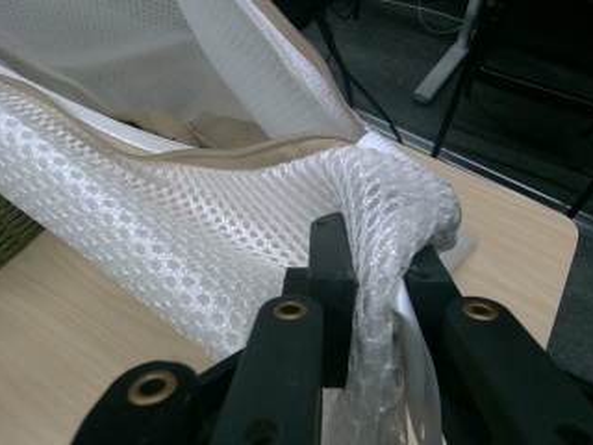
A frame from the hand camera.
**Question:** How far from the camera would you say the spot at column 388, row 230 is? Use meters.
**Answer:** 0.088

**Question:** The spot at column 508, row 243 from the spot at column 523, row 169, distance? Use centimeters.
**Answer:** 98.9

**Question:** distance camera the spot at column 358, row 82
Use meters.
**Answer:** 1.528

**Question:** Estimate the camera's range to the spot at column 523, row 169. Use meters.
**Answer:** 1.256

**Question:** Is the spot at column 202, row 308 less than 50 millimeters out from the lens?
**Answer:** No.

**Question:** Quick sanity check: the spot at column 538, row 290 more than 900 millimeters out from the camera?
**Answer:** No.

